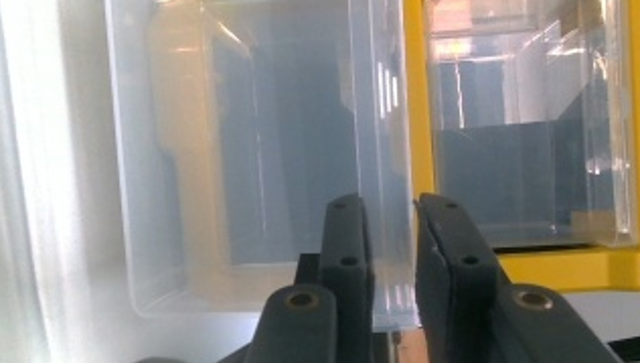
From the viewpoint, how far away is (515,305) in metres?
0.07

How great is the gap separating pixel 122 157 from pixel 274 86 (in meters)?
0.06

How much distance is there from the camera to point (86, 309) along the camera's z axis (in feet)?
0.41

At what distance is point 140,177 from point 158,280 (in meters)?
0.04

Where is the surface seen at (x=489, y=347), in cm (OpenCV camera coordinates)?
(2.9, 2.9, 7.2)

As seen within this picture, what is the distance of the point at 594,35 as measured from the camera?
0.18 metres

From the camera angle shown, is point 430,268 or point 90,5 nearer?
point 430,268

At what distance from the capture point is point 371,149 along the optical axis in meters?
0.09

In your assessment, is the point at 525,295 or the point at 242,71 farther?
the point at 242,71

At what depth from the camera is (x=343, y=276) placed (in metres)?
0.08

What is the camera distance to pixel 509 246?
0.609 ft

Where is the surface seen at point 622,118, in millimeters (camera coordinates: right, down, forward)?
(126, -26, 174)

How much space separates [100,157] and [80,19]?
4.2 cm

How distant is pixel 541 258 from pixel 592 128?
0.06 m

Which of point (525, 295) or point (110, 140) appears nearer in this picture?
point (525, 295)

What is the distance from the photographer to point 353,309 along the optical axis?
0.08m

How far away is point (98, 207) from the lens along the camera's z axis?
142 millimetres

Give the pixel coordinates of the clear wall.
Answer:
[385, 165]
